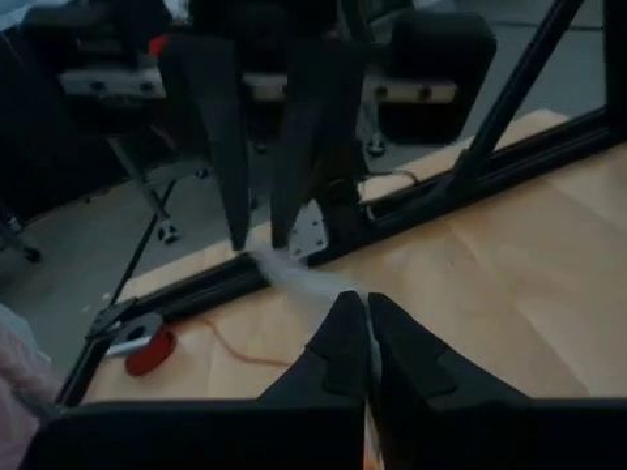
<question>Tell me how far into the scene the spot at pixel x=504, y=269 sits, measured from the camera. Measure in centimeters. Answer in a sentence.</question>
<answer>Relative to the camera, the spot at pixel x=504, y=269 sits at a depth of 40 cm.</answer>
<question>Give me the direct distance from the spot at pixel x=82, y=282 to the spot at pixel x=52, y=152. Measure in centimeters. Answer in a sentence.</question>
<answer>Measured point to point, the spot at pixel x=82, y=282 and the spot at pixel x=52, y=152 are 191 cm apart.</answer>
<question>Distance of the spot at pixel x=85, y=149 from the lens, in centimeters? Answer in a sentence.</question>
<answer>From where the picture was taken, the spot at pixel x=85, y=149 is about 403 cm away.</answer>
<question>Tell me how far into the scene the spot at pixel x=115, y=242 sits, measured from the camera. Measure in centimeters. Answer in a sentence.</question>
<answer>The distance between the lens and the spot at pixel x=115, y=242 is 310 cm.</answer>
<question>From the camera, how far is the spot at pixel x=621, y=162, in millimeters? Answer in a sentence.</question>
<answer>Measured from the camera, the spot at pixel x=621, y=162 is 459 mm away.</answer>
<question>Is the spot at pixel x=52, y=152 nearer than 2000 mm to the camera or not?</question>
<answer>no</answer>
